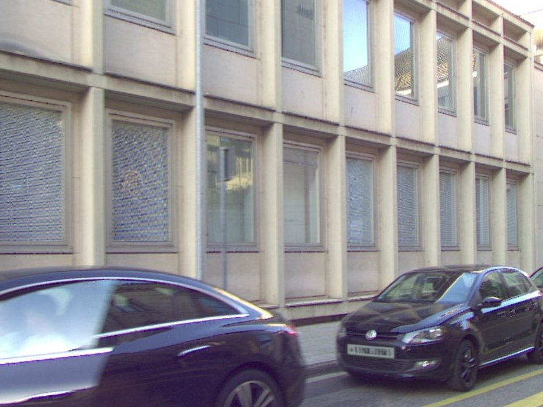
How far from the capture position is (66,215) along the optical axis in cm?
873

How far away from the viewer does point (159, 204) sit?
1007 cm

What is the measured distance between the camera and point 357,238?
1368 centimetres

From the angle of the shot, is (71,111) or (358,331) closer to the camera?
(358,331)

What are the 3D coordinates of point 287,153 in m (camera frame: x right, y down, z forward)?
(0.32, -1.03, 12.94)

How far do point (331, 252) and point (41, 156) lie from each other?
6623mm

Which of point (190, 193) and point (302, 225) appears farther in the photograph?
point (302, 225)

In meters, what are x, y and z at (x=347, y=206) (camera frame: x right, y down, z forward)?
(1.72, 0.08, 13.57)

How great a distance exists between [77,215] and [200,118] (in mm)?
2559

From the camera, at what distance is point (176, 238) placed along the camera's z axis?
10.1 m

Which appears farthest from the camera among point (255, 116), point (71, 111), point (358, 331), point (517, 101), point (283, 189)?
point (517, 101)

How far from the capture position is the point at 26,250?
826 centimetres

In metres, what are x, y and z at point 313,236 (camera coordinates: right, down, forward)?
(0.92, 0.72, 13.08)

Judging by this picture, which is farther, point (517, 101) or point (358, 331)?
point (517, 101)

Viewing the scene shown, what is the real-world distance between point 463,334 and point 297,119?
632 cm

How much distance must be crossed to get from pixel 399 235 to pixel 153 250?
671 centimetres

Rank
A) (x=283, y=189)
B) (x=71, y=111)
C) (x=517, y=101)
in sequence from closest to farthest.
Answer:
(x=71, y=111) < (x=283, y=189) < (x=517, y=101)

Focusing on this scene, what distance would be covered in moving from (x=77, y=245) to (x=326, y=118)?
6.08 m

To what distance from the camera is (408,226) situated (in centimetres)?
1518

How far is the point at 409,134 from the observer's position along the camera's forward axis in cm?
1511

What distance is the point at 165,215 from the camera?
398 inches

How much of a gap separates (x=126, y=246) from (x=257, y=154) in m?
3.41

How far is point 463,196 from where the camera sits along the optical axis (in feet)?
56.0
